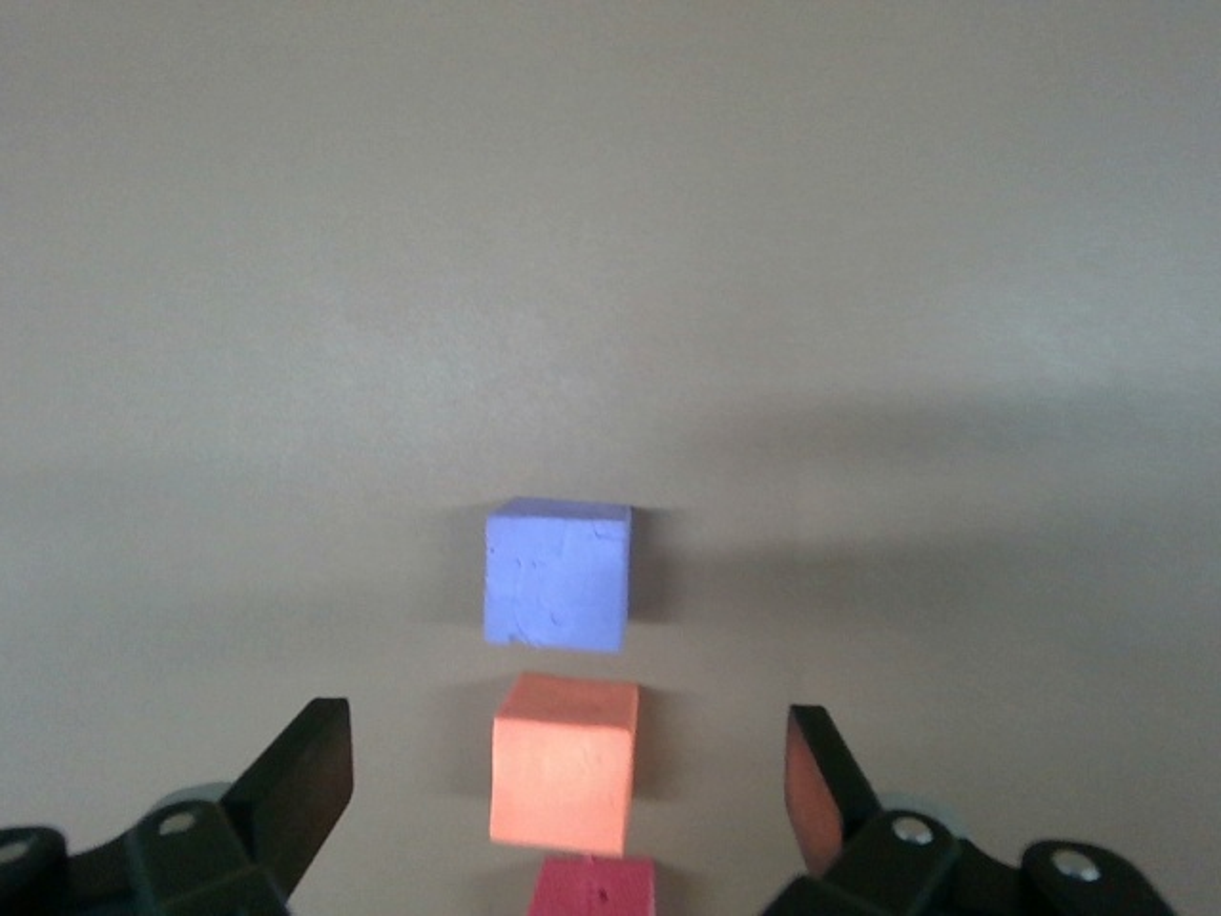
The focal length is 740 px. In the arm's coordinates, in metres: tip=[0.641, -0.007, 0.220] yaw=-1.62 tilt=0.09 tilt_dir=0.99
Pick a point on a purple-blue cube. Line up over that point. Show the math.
Purple-blue cube: pixel (558, 575)
Where the gripper would land: (621, 591)
Offset right in the picture ≈ -0.028 m
Offset up in the picture ≈ 0.008 m
Picture right, in the arm's axes = (cos(yaw), sin(yaw)) = (cos(-1.62), sin(-1.62)) = (-0.049, -0.999)
Picture up, in the arm's axes = (-sin(yaw), cos(yaw)) = (0.999, -0.049)
Move = offset right × picture right + offset up × picture up = -0.028 × (-0.049, -0.999) + 0.008 × (0.999, -0.049) = (0.009, 0.028) m
Target = tip + move = (0.641, -0.007) + (0.009, 0.028) = (0.650, 0.021) m
Length of the move = √(0.009² + 0.028²) = 0.029 m
Already lined up (within 0.02 m)? 0.029 ≥ 0.02, so no
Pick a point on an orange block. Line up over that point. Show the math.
Orange block: pixel (563, 766)
Where the gripper would land: (621, 591)
Offset right in the picture ≈ -0.029 m
Offset up in the picture ≈ -0.082 m
Picture right, in the arm's axes = (cos(yaw), sin(yaw)) = (cos(-1.62), sin(-1.62)) = (-0.049, -0.999)
Picture up, in the arm's axes = (-sin(yaw), cos(yaw)) = (0.999, -0.049)
Move = offset right × picture right + offset up × picture up = -0.029 × (-0.049, -0.999) + (-0.082) × (0.999, -0.049) = (-0.080, 0.033) m
Target = tip + move = (0.641, -0.007) + (-0.080, 0.033) = (0.561, 0.026) m
Length of the move = √((-0.080)² + 0.033²) = 0.087 m
Already lined up (within 0.02 m)? 0.087 ≥ 0.02, so no
